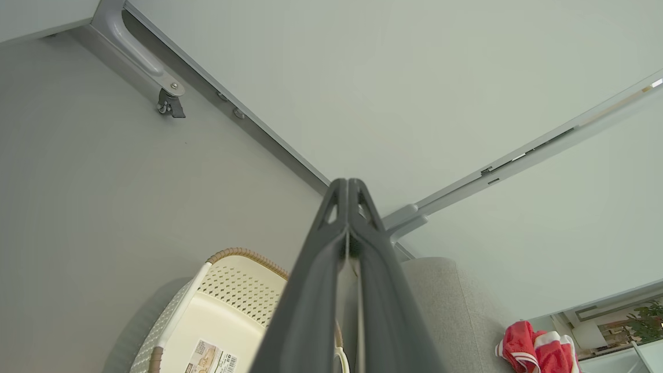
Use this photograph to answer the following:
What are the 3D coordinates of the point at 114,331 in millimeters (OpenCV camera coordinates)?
(-317, 212, 418)

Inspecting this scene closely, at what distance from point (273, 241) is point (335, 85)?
42.3 cm

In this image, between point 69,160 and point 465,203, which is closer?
point 69,160

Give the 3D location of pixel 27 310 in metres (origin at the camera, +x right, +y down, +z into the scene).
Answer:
(-0.394, 0.161, 0.357)

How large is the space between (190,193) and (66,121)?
0.247 metres

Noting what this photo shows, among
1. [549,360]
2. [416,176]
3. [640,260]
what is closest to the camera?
[549,360]

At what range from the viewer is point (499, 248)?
1050 mm

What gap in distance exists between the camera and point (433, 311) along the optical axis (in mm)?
601

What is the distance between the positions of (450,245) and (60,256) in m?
1.078

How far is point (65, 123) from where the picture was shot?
49.1 centimetres

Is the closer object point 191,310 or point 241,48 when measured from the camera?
point 191,310

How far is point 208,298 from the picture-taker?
0.521 meters

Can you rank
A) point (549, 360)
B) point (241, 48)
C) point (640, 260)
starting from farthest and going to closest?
point (640, 260) > point (241, 48) > point (549, 360)

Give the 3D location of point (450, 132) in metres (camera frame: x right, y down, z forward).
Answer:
(0.327, -0.149, 0.762)

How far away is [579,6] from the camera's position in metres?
0.538

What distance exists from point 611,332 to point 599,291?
3663 mm

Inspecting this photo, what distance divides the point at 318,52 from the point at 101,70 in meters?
0.472

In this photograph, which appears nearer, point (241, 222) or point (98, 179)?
point (98, 179)

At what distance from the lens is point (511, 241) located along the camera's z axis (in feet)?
3.357

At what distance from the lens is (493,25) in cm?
58.3

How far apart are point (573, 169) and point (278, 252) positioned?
88.0 cm

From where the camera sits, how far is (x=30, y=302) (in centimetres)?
36.3

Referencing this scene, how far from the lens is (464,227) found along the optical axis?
3.266 feet
